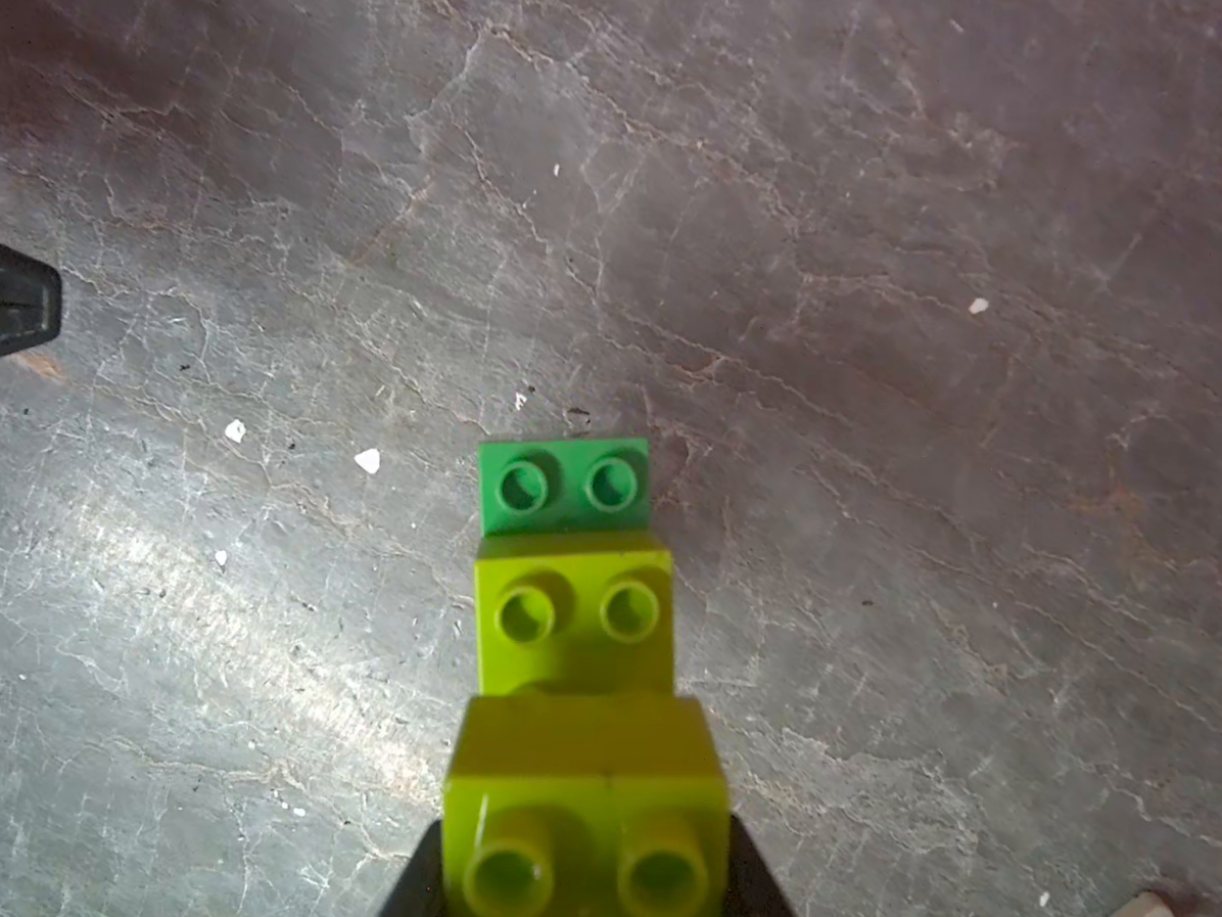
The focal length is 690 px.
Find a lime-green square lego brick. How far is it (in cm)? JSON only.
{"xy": [573, 595], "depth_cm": 10.8}
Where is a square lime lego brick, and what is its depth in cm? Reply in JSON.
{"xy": [586, 786], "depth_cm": 8.2}
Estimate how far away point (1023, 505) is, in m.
0.278
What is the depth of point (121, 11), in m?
0.238
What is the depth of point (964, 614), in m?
0.280
